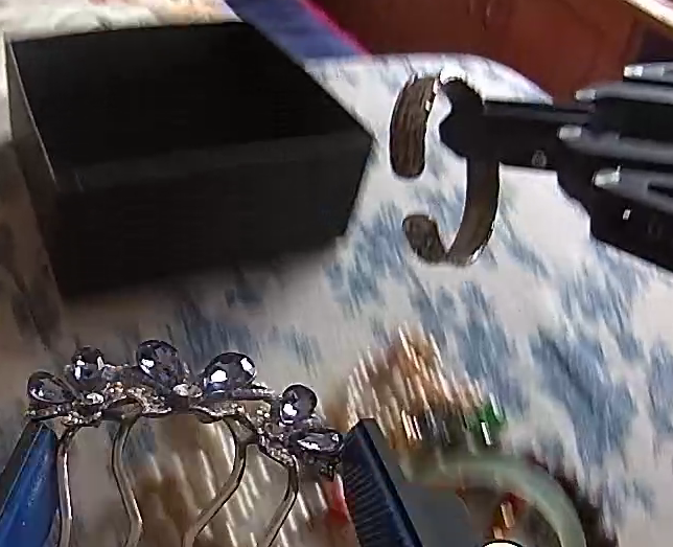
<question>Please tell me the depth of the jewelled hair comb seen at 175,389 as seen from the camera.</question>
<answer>Maybe 119 millimetres.</answer>
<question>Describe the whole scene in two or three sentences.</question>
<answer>A gripper at the bottom holds a silvery hair comb set with dark faceted stones, over a white cloth with a blue pattern. An open black box sits at the upper left, and a second black gripper at the right holds an open cuff bangle. Below the cuff is a blurry pile of what looks like jewellery, including a pale green ring shape.</answer>
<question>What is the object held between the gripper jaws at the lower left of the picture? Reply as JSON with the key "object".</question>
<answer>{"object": "jewelled hair comb"}</answer>
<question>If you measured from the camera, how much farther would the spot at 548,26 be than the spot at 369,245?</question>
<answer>The gap is 1058 millimetres.</answer>
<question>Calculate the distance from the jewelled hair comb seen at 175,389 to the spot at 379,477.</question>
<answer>44 millimetres</answer>
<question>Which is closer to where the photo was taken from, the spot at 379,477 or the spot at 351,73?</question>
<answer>The spot at 379,477 is closer to the camera.</answer>
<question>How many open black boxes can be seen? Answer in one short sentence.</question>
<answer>There is one open black box.</answer>
